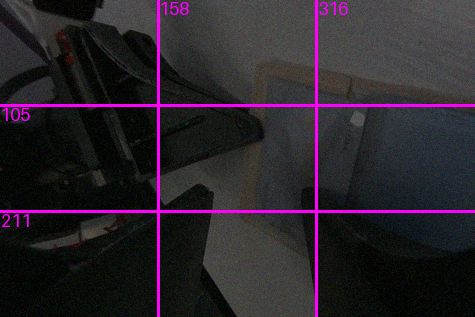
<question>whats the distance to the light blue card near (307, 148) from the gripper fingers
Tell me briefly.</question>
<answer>0.037 m away.</answer>
